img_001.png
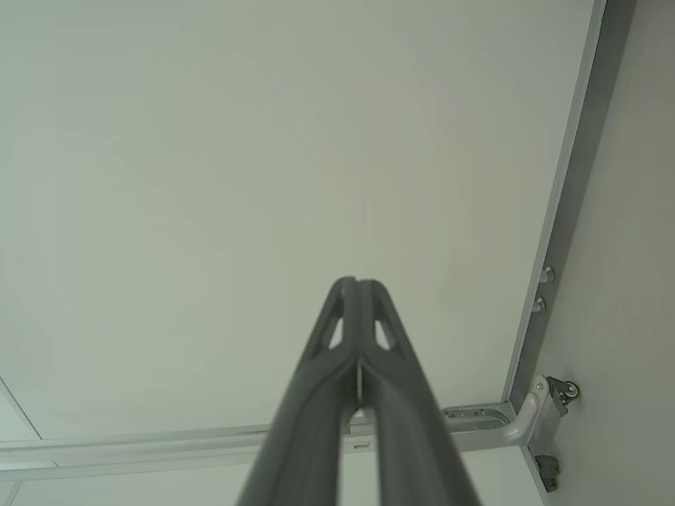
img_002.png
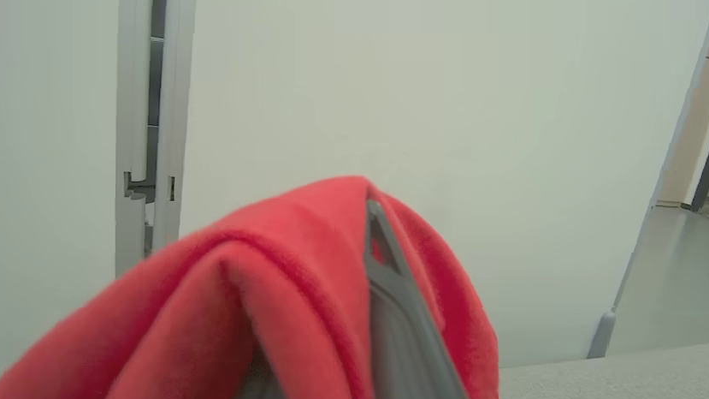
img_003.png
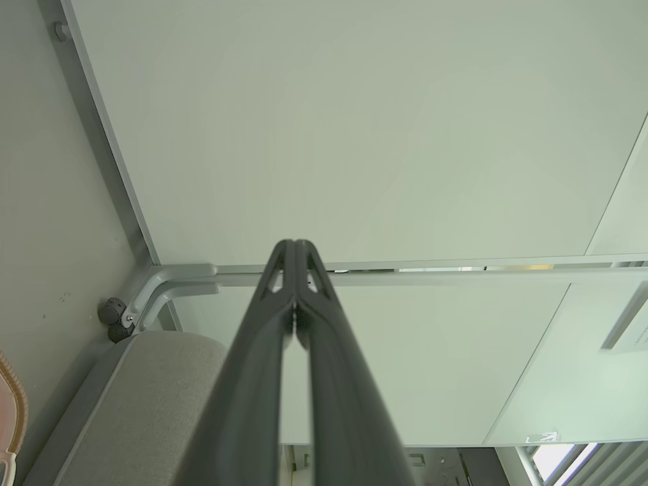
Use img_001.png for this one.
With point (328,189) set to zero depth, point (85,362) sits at 17.8 cm.
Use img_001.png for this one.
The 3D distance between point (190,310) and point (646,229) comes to 82.0 cm.
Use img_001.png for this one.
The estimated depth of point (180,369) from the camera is 98.4 cm.
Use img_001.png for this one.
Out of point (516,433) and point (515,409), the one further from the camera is point (515,409).
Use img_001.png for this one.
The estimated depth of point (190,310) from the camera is 90.1 cm.
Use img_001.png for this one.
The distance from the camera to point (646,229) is 67.2 cm.
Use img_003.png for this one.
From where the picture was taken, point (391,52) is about 61.1 cm away.
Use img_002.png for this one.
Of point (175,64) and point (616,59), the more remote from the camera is point (616,59).
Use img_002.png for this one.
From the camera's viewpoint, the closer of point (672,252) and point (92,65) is point (92,65).
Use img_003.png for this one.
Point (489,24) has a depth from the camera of 58.9 cm.
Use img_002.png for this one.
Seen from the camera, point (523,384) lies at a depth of 50.8 cm.
